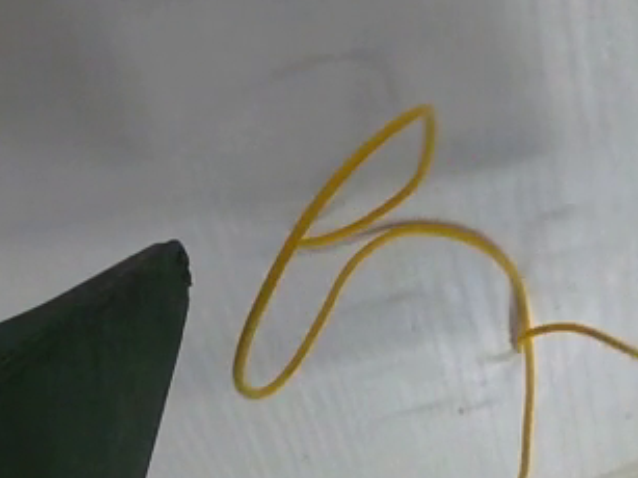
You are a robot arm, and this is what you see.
Guess how far the point at (x=528, y=75) is from the lens.
Answer: 15.8 cm
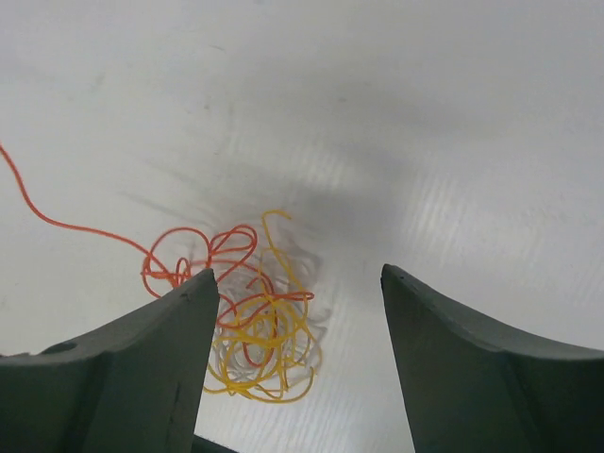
Guess how far the point at (x=355, y=271) is from the lens.
Answer: 23.5 cm
